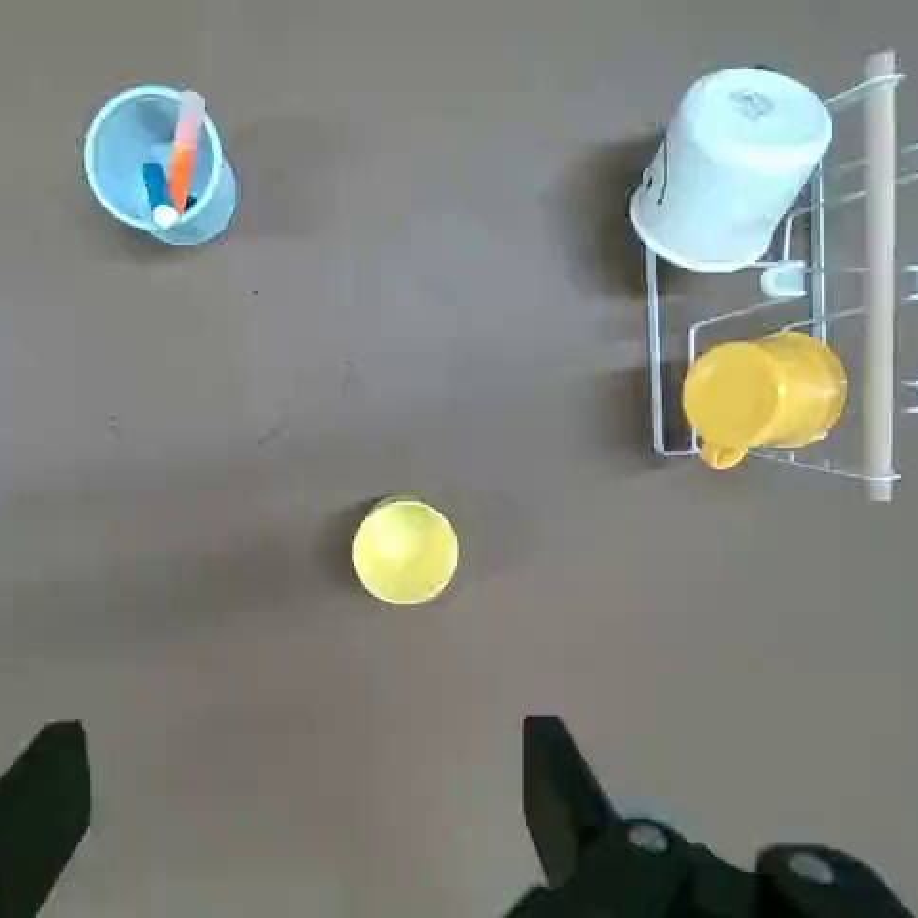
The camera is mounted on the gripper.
[request] I need the width of the yellow cup. Measure in inches.
[reply] Close to 3 in.
